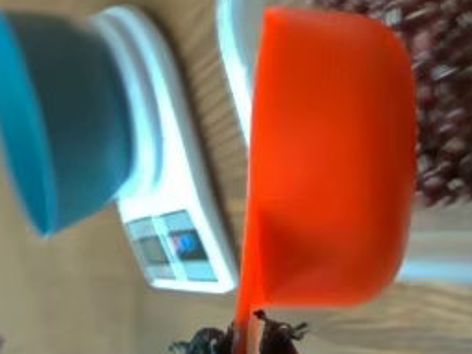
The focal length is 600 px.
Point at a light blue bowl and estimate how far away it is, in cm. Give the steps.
Position in the image: (50, 76)
Edge pixels: (26, 13), (93, 212)
Size in the image = √((93 − 26)² + (212 − 13)²) = 210 px
Real size ≈ 13.9 cm
Depth = focal length × real size ÷ size in the image = 600 × 13.9 ÷ 210 = 39.7 cm
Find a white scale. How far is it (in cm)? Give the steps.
Position in the image: (171, 212)
Edge pixels: (109, 10), (195, 290)
Size in the image = √((195 − 109)² + (290 − 10)²) = 293 px
Real size ≈ 21.2 cm
Depth = focal length × real size ÷ size in the image = 600 × 21.2 ÷ 293 = 43.4 cm
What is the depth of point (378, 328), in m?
0.30
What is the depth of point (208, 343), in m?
0.08
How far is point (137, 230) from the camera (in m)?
0.51
